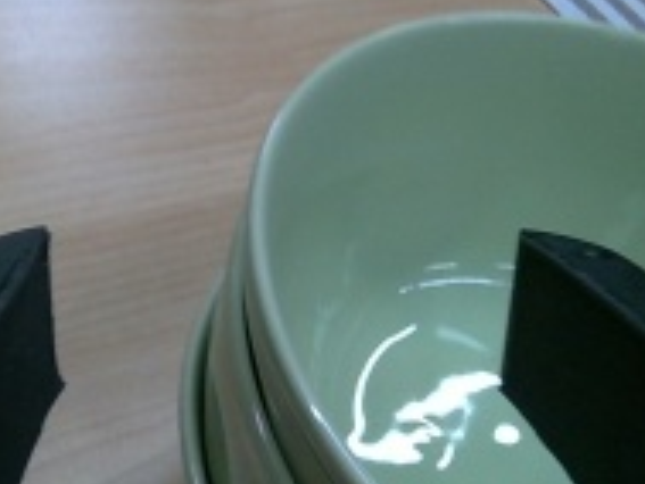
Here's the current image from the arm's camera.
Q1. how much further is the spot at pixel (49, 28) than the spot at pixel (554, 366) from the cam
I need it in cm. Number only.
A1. 18.2

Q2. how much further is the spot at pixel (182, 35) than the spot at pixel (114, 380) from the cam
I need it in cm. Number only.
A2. 10.5

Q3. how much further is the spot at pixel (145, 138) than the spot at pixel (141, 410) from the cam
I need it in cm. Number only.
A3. 6.5

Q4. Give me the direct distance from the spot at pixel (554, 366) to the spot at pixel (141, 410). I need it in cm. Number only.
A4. 12.2

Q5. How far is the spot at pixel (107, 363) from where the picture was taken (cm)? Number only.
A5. 19.5

